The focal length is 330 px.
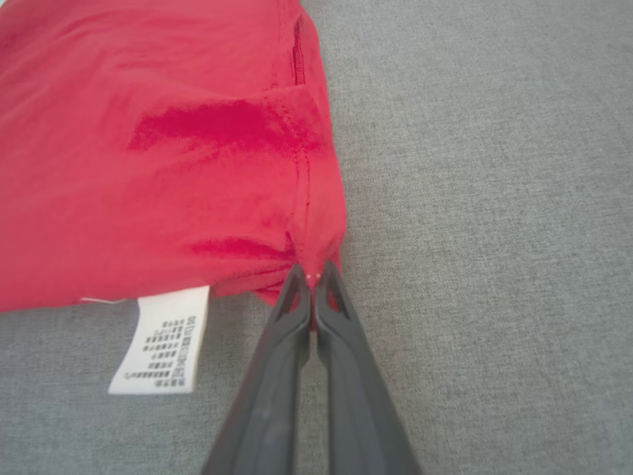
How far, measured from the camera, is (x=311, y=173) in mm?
153

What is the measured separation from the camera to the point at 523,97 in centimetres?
17.4

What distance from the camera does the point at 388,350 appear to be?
0.122m

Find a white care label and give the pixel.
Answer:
[163, 342]

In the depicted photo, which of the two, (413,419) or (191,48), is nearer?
(413,419)

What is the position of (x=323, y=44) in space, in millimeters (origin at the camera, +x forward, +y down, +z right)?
(214, -123, 5)

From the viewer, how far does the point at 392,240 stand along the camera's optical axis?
0.142 m

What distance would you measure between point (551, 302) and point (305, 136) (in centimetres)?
13.1

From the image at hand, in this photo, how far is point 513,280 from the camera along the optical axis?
12.8 cm

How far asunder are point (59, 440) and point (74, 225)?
0.098m

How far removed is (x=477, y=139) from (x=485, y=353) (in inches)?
4.13

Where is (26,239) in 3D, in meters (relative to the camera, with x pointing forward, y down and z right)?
(0.163, 0.001, -0.147)

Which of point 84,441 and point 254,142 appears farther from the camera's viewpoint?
point 254,142

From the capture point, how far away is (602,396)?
10.6 centimetres

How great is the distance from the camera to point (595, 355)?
11.2 centimetres

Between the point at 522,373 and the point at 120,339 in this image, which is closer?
the point at 522,373

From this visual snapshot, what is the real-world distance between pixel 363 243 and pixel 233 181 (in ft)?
0.238

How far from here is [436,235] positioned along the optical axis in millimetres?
141
